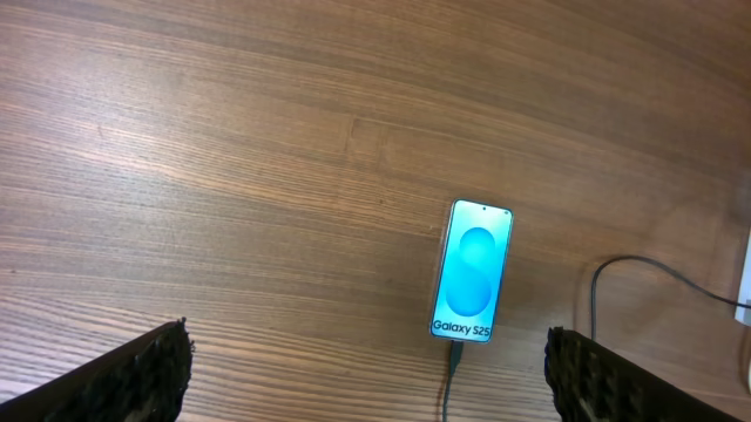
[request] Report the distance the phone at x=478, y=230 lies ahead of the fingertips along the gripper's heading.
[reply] Approximately 28.2 cm
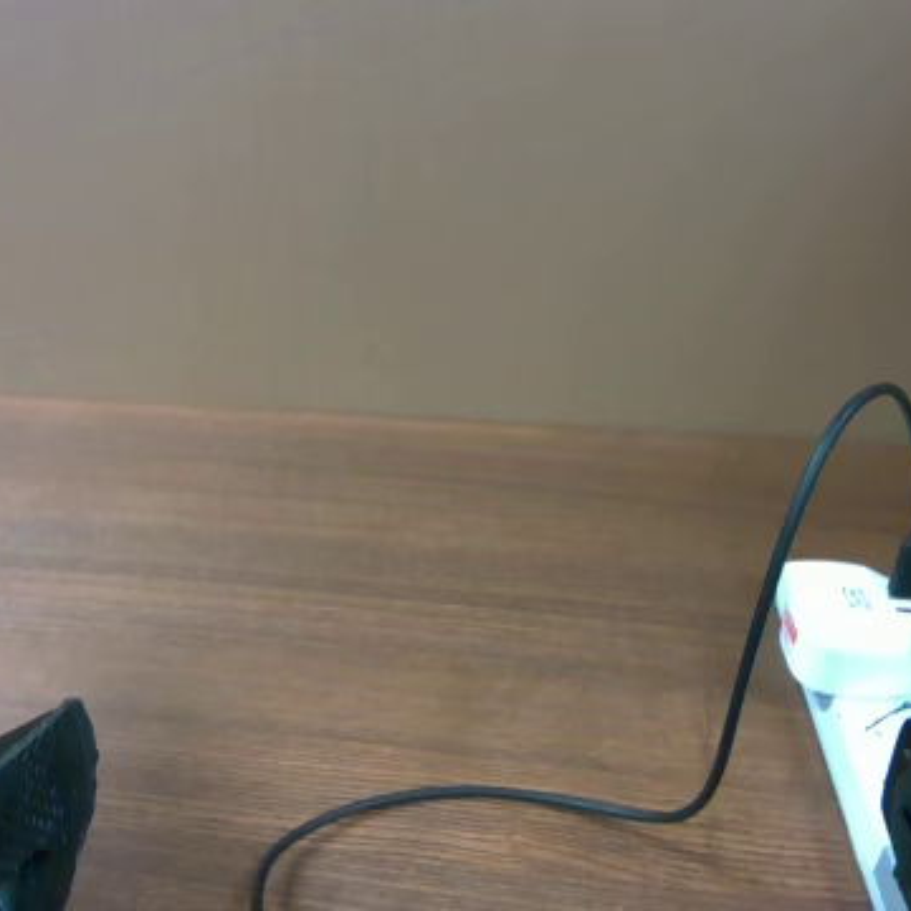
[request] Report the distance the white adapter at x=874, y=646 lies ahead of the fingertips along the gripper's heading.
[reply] Approximately 19.5 cm
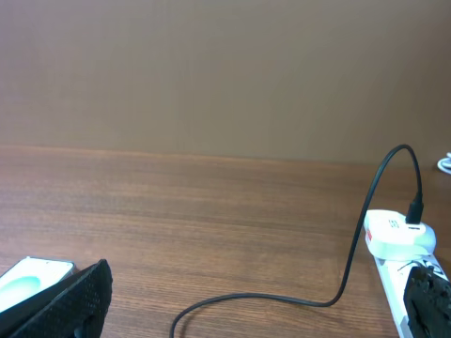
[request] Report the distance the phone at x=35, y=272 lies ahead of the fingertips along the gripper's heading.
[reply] Approximately 17.9 cm
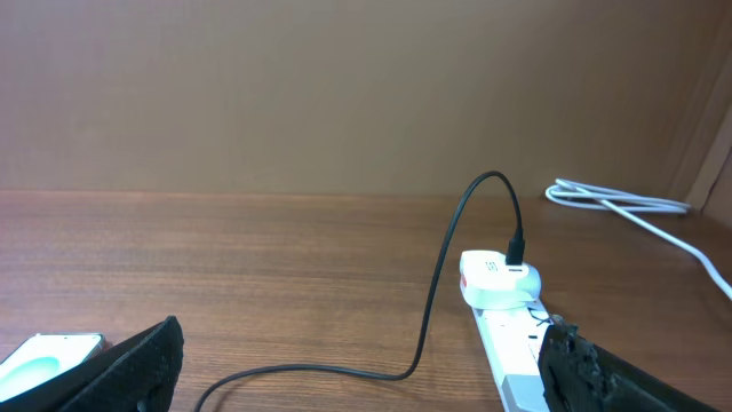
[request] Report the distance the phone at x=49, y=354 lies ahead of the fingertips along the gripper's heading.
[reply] Approximately 15.8 cm
